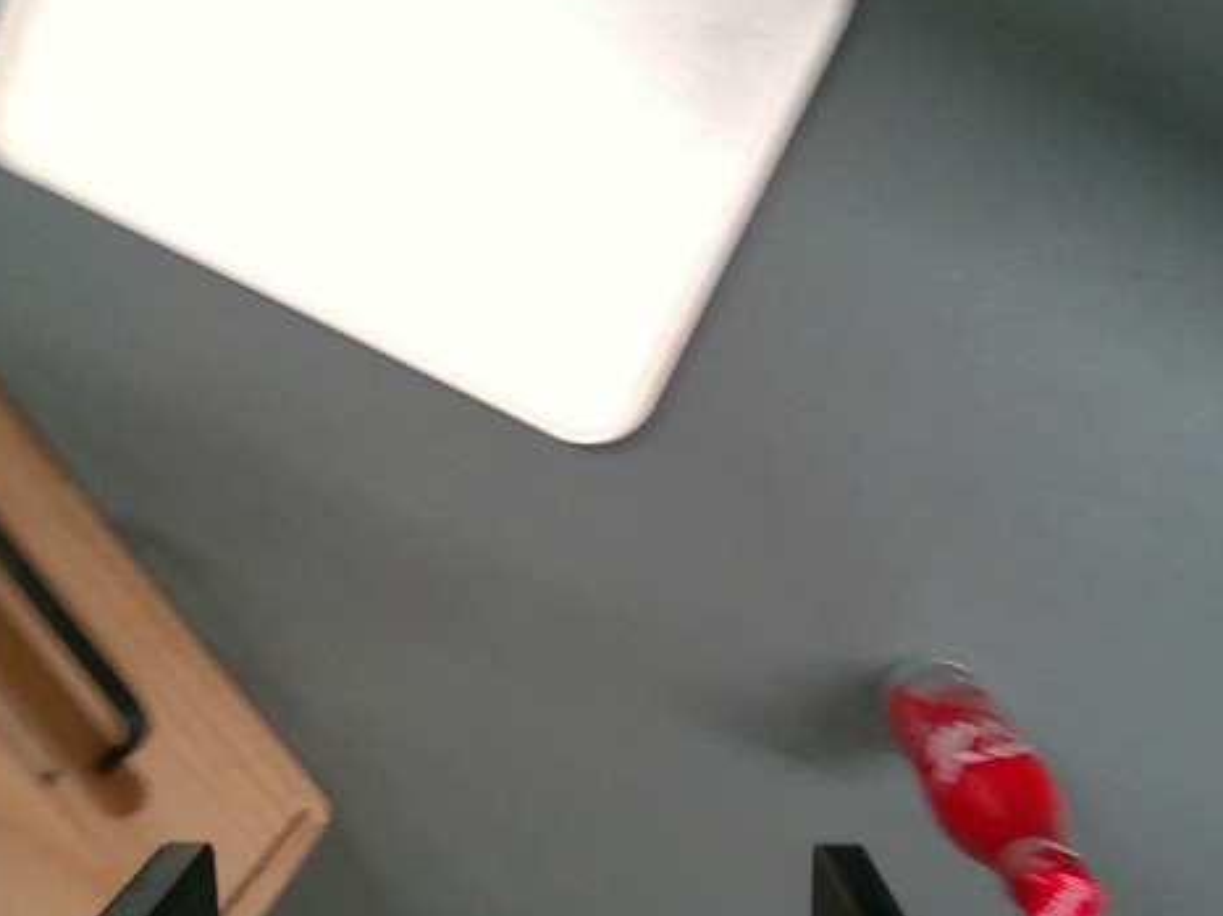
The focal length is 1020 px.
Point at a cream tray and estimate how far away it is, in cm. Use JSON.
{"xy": [423, 127], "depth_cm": 50.8}
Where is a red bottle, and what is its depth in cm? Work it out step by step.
Position in the image: (985, 791)
Opposite edges: (949, 839), (1043, 760)
Span in the image = sqrt((1043 - 949)^2 + (839 - 760)^2) = 123 px
Real span ≈ 5.4 cm
Distance = focal length * real span / span in the image = 1020 * 5.4 / 123 = 44.8 cm
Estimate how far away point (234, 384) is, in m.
0.55
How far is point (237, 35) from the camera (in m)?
0.51
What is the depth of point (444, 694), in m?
0.57
